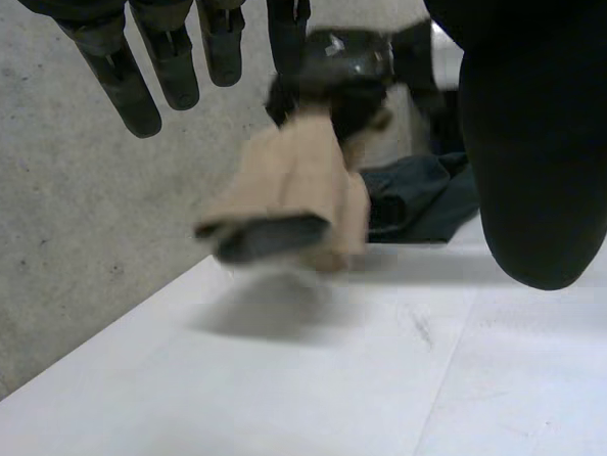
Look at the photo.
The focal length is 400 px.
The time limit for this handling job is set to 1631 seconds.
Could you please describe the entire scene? A white surface with a visible seam fills the lower part of the view, and a speckled grey floor lies to the left. A blurred tan and dark item, apparently fabric, is held above the surface by a dark robotic gripper, with a dark, folded piece of fabric behind it. Black robotic fingers appear along the upper edge of the view.
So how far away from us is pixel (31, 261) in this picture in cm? 57.2 cm
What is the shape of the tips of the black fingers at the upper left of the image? Rounded
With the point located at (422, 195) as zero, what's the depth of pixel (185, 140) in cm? 22.9 cm
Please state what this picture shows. The picture shows a blurred tan and dark item, apparently fabric, held above a white surface by a dark robotic gripper, with dark fabric lying behind it.
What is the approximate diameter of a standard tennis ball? About 6.7 centimetres
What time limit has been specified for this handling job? The specified time limit is 1631 seconds.
